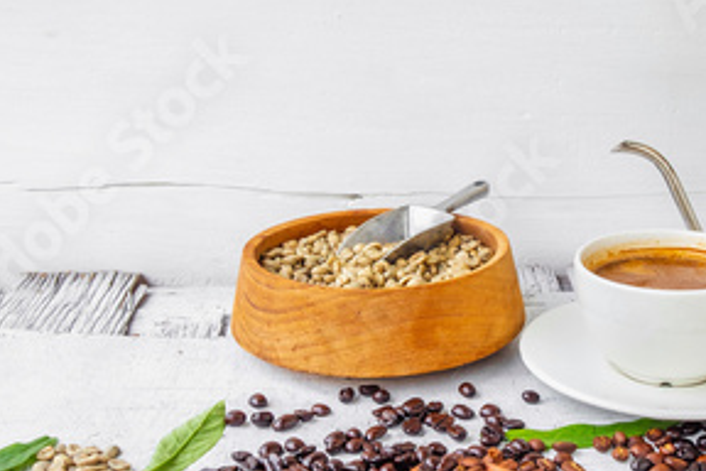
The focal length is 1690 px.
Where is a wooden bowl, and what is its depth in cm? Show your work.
Location: (376, 312)
Edge pixels: (231, 315), (523, 310)
Span in the image = sqrt((523 - 231)**2 + (315 - 310)**2) = 292 px
Physical span ~ 15.3 cm
Depth = focal length * physical span / span in the image = 1690 * 15.3 / 292 = 88.6 cm
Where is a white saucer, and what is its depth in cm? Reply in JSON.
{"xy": [692, 403], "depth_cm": 84.9}
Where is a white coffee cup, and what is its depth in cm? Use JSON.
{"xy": [680, 312], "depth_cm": 83.6}
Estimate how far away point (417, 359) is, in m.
0.890
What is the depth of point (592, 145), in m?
1.056
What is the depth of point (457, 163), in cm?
105.7
